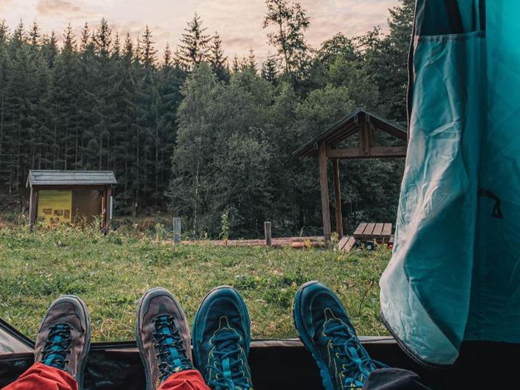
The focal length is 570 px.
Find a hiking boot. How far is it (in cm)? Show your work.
Location: (65, 337)
Edges: (64, 371), (65, 296)
Apparent size = sqrt((65 - 64)**2 + (371 - 296)**2) = 75 px
True size ~ 20.0 cm
Distance = focal length * true size / apparent size = 570 * 20.0 / 75 = 152.0 cm
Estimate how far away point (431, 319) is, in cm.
137.2
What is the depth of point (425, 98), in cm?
137.4
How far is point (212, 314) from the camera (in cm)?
158.3
